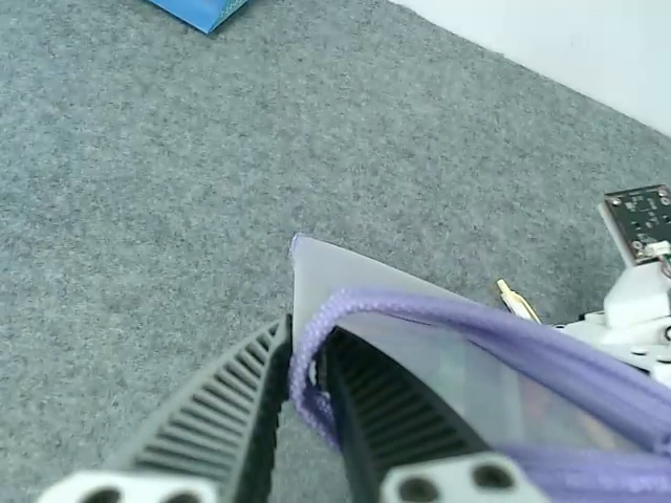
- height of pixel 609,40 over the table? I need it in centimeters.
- 5.4 centimetres.
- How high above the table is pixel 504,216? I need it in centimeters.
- 0.0 centimetres.
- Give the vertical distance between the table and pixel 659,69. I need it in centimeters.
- 5.1 centimetres.
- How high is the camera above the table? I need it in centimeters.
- 31.0 centimetres.
